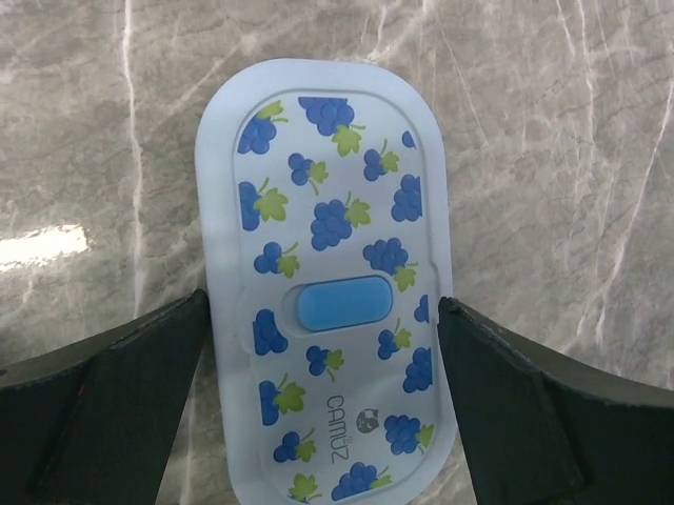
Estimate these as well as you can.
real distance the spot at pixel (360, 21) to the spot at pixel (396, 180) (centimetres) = 6.8
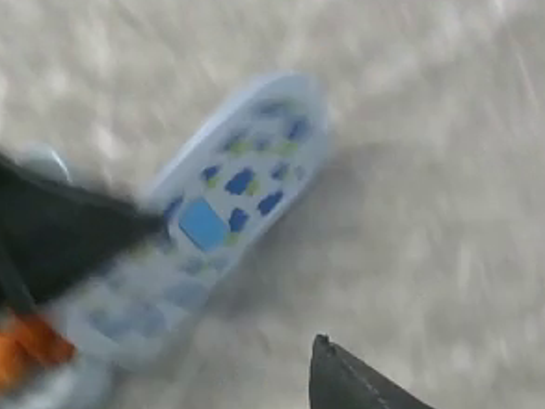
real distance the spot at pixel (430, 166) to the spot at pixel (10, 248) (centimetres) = 23.7
